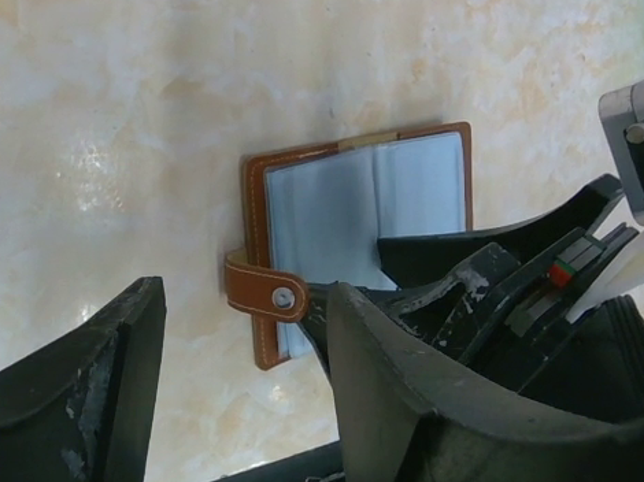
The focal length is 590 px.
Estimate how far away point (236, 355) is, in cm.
27.7
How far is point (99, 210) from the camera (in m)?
0.227
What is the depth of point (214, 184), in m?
0.258
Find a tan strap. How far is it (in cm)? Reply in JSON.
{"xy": [266, 292], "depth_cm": 25.0}
